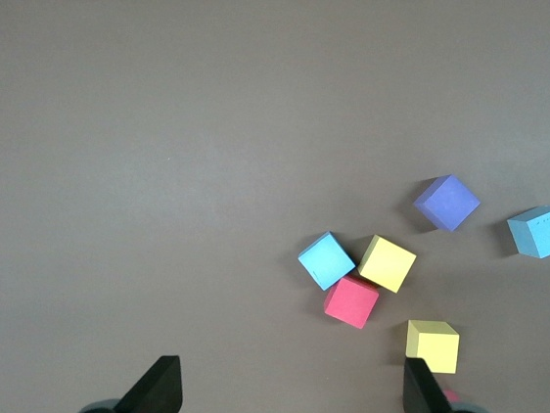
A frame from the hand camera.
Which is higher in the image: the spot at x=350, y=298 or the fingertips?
The spot at x=350, y=298.

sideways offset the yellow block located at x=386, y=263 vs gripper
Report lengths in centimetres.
11.1 centimetres to the right.

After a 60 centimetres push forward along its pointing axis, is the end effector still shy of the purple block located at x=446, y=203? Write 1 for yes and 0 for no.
0

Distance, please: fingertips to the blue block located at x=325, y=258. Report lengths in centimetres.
Approx. 39.3 centimetres.

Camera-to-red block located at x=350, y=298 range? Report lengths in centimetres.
Approx. 56.0 centimetres.

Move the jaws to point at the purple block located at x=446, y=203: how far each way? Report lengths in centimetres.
19.8 centimetres to the right / 8.0 centimetres up.

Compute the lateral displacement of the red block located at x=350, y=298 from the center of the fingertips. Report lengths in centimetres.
6.1 centimetres to the right.

